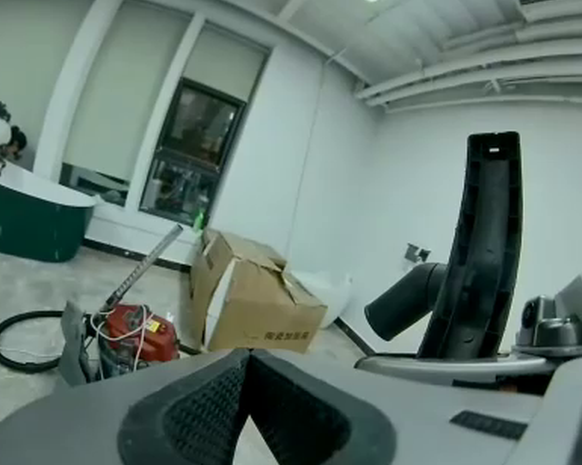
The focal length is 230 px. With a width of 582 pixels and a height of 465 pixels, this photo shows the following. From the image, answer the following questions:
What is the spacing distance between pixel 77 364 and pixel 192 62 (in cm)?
260.3

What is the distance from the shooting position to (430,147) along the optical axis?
2.088 meters

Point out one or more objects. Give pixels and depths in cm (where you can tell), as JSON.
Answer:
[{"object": "thin grey wand", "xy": [144, 261], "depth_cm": 65.9}, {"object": "vacuum", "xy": [138, 335], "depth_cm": 63.0}, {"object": "nozzle", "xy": [490, 248]}, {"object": "cardboard box", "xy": [251, 298], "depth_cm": 123.4}]

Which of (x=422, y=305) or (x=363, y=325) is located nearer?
(x=422, y=305)

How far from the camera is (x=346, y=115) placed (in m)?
2.538

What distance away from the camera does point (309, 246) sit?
2.682 meters

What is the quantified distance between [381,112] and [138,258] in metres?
3.344

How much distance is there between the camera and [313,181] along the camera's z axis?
253.3 cm

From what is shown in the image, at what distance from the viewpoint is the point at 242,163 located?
2.147 metres

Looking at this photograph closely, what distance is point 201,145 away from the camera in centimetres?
219.3

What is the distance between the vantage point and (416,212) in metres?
2.068

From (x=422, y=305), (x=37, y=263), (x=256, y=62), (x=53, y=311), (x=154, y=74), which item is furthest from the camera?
(x=256, y=62)

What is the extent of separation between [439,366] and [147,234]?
7.642 ft

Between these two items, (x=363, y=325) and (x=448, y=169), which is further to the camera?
(x=363, y=325)

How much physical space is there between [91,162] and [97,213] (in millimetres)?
534

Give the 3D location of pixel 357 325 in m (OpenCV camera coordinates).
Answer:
(0.686, 0.924, 2.210)

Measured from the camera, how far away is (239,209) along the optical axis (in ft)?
7.357

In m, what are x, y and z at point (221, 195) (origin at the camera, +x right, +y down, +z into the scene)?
(-0.670, -0.367, 2.128)
